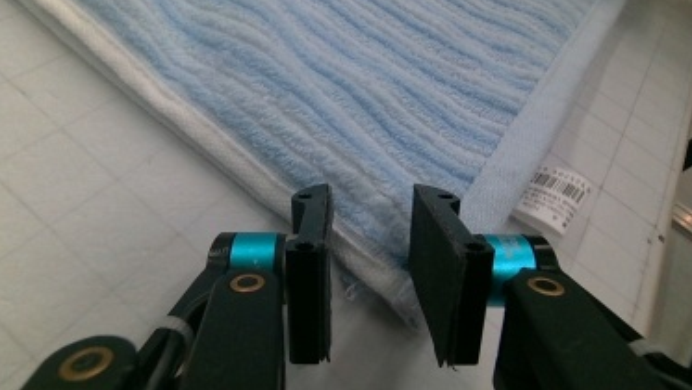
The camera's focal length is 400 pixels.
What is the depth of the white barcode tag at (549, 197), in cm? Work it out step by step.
Real span ≈ 1.9 cm
Edges: (528, 185), (575, 212)
Apparent span = √((575 - 528)² + (212 - 185)²) = 54 px
Distance from the camera = focal length · real span / apparent span = 400 · 1.9 / 54 = 14.1 cm
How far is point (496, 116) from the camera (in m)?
0.157
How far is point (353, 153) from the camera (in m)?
0.131
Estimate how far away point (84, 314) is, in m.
0.092
